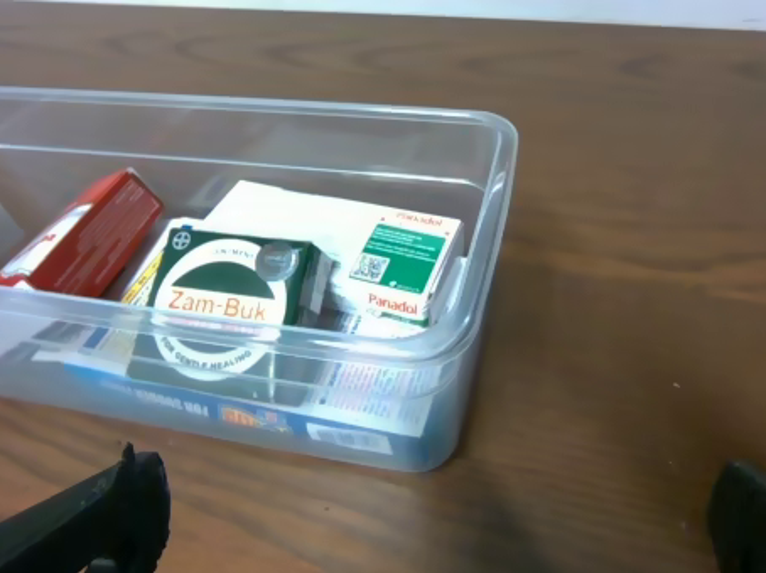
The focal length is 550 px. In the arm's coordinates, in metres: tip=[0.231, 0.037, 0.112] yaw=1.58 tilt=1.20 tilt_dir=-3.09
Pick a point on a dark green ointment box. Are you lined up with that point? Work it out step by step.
Dark green ointment box: at (248, 278)
Where the gripper would land, going straight down: below the picture
Gap right in the picture ≈ -0.078 m
Gap up in the picture ≈ 0.111 m
Picture right, in the arm's axes = (cos(yaw), sin(yaw)) = (cos(1.58), sin(1.58)) = (-0.009, 1.000)
Picture up, in the arm's axes = (-sin(yaw), cos(yaw)) = (-1.000, -0.009)
Move = gap right × picture right + gap up × picture up = -0.078 × (-0.009, 1.000) + 0.111 × (-1.000, -0.009) = (-0.110, -0.079) m
Target = tip + move = (0.231, 0.037) + (-0.110, -0.079) = (0.121, -0.042) m
Distance to move = √((-0.110)² + (-0.079)²) = 0.135 m
Lined up (within 0.02 m)? 0.135 ≥ 0.02, so no
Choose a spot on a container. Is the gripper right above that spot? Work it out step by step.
Container: at (9, 149)
Where the gripper would land, going straight down: below the picture
Gap right in the picture ≈ -0.246 m
Gap up in the picture ≈ 0.229 m
Picture right, in the arm's axes = (cos(yaw), sin(yaw)) = (cos(1.58), sin(1.58)) = (-0.009, 1.000)
Picture up, in the arm's axes = (-sin(yaw), cos(yaw)) = (-1.000, -0.009)
Move = gap right × picture right + gap up × picture up = -0.246 × (-0.009, 1.000) + 0.229 × (-1.000, -0.009) = (-0.227, -0.248) m
Target = tip + move = (0.231, 0.037) + (-0.227, -0.248) = (0.004, -0.211) m
Distance to move = √((-0.227)² + (-0.248)²) = 0.336 m
Lined up (within 0.02 m)? 0.336 ≥ 0.02, so no
